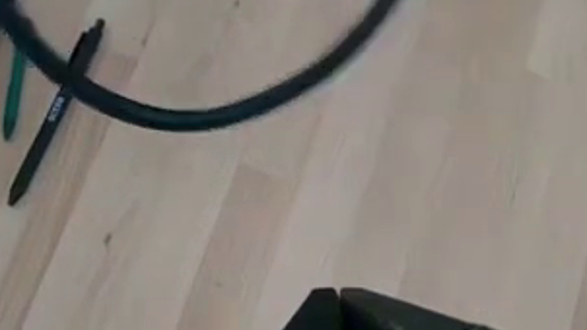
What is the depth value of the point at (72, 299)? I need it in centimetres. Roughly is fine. 41 centimetres
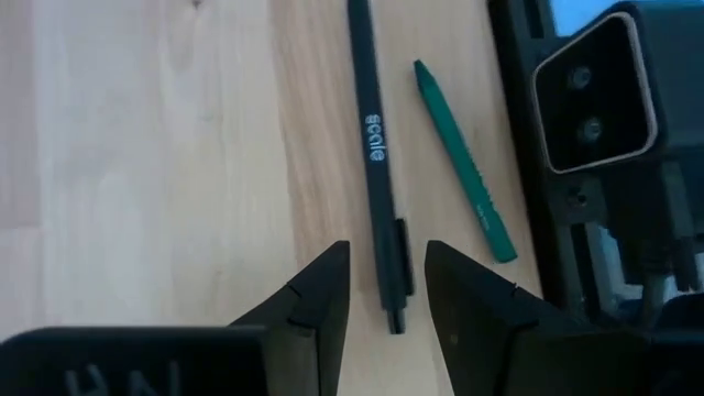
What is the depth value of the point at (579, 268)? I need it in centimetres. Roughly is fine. 15 centimetres
